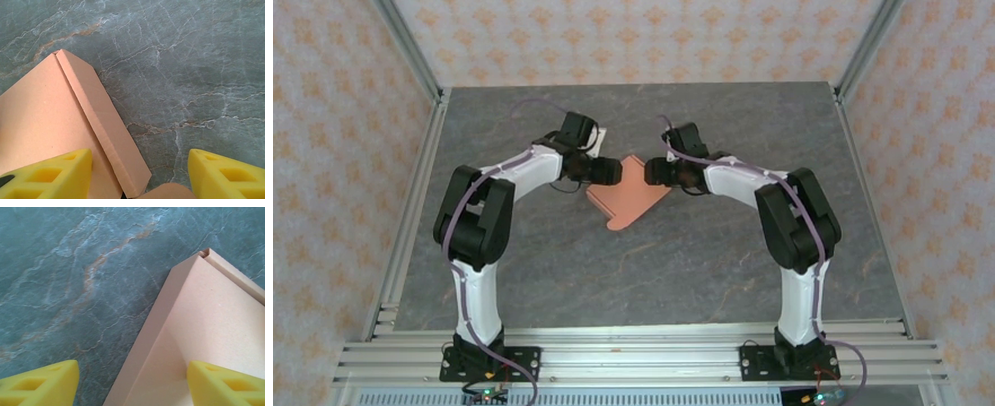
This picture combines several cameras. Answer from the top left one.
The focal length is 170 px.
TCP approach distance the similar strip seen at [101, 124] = 1 cm.
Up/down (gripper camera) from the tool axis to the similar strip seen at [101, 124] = Up.
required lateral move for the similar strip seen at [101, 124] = Left.
